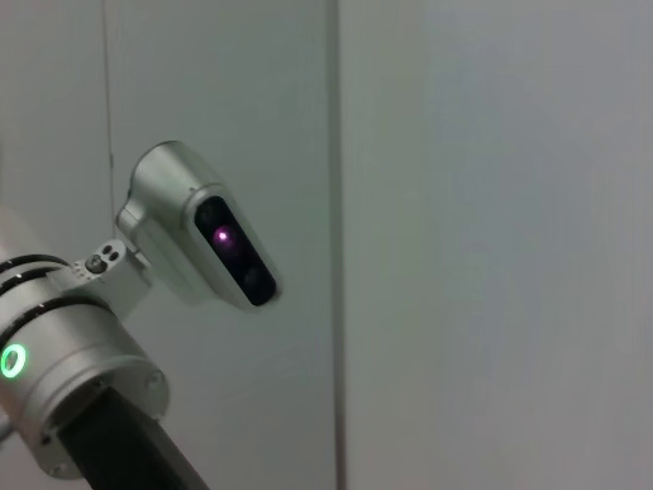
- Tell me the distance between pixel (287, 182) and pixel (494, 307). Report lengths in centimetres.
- 58.8 centimetres
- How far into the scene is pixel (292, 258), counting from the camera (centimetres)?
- 122.5 centimetres
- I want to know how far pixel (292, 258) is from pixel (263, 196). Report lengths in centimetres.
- 11.0 centimetres
